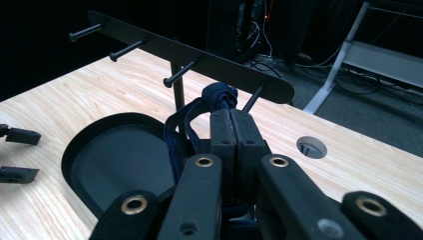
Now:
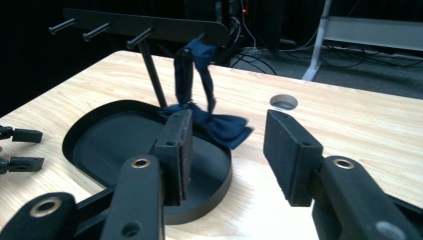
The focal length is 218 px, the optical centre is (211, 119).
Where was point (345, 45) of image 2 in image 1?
[361, 71]
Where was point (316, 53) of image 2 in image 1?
[332, 75]
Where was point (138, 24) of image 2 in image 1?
[178, 51]
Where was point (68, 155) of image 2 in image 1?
[66, 170]
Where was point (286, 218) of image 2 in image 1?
out of view
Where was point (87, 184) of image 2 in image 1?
[83, 211]
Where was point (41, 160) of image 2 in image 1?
[35, 172]
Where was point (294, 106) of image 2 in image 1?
[322, 153]
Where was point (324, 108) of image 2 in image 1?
[356, 164]
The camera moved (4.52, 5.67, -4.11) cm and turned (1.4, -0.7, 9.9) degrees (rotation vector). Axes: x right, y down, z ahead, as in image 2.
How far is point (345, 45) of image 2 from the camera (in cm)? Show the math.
In image 1: (361, 71)
Lens distortion: small
Without the rotation = (361, 71) rotated by (-1.4, 0.7, -9.9) degrees = (354, 51)
Disparity in x = 354 - 345 = 9 px, too small to triangulate
Depth by eye ~ 173.5 cm
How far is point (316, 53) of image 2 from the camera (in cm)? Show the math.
In image 1: (332, 75)
Lens distortion: small
Without the rotation = (332, 75) rotated by (-1.4, 0.7, -9.9) degrees = (326, 60)
Disparity in x = 326 - 316 = 10 px
Pixels from centre = 326 - 211 = 115 px
Depth = (focal length * move right - pixels from centre * move ahead) / disparity = (218 * 4.52 - 115 * (-4.11)) / 10 = (985.36 - (-472.65)) / 10 = 1458.01 / 10 = 145.8 cm
